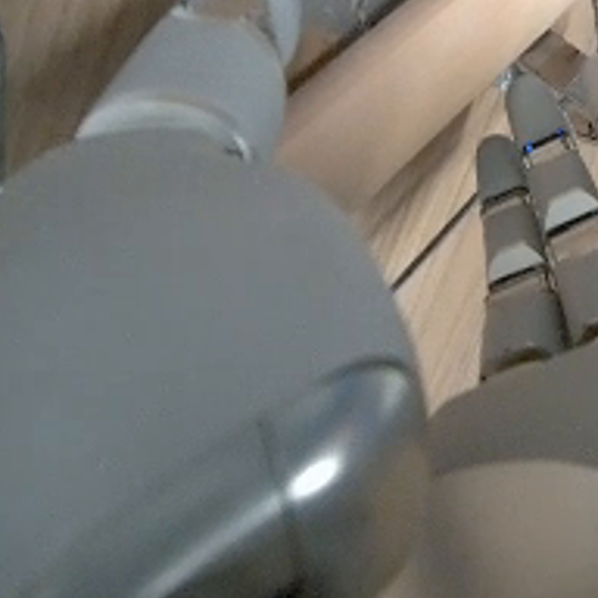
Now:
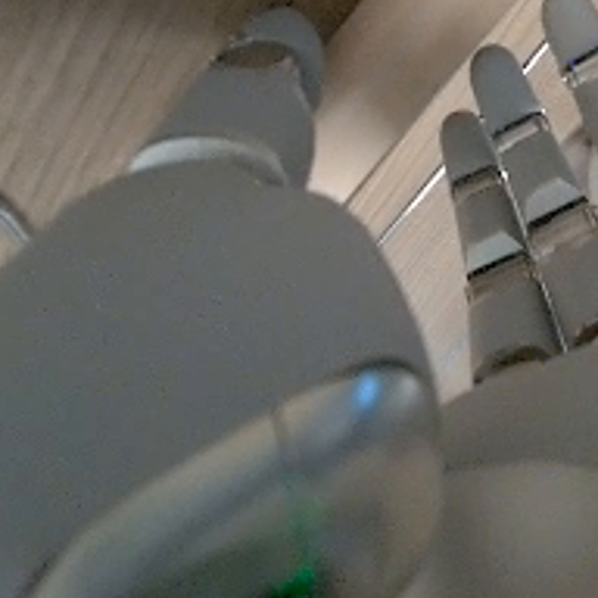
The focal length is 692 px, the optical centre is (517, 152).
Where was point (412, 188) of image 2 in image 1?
hidden
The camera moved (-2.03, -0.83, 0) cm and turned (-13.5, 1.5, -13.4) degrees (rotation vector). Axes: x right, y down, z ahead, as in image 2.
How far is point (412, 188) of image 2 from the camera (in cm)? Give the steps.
Same point in image 1: hidden, so can't triangulate
Depth by eye ≈ 25.3 cm
